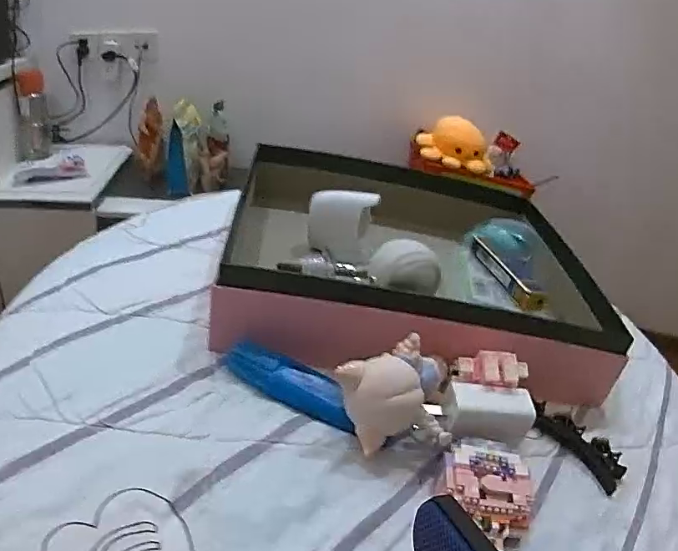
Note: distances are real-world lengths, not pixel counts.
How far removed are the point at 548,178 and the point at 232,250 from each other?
1.484 meters

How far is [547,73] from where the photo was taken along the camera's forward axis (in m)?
1.386

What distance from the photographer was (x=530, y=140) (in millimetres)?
1489

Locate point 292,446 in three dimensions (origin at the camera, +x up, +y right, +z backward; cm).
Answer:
(-8.4, -2.1, -24.5)

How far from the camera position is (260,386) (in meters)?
0.271

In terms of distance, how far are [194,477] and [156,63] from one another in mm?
1315

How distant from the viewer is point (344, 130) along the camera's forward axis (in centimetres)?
142.7

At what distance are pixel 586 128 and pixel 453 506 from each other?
1.673 meters

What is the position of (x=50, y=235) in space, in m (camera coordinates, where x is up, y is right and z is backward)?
(0.114, -0.670, -1.079)

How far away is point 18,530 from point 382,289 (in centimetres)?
21.7

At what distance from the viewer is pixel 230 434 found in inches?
9.51

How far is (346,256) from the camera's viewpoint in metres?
0.402

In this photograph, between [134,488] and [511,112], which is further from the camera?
[511,112]

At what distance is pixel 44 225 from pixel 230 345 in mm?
1000

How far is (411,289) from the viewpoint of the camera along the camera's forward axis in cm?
30.3

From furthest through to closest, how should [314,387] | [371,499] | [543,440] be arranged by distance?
[543,440], [314,387], [371,499]

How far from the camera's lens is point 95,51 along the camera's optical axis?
1.206 meters

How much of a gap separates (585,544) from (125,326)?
11.76 inches

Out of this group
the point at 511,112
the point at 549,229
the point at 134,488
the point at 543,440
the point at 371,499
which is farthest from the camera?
the point at 511,112

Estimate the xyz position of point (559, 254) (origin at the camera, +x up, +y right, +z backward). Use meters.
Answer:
(0.024, 0.196, -0.425)

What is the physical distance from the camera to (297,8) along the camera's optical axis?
48.97 inches

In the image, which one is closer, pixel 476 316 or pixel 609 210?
pixel 476 316

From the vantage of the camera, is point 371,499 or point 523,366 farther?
point 523,366
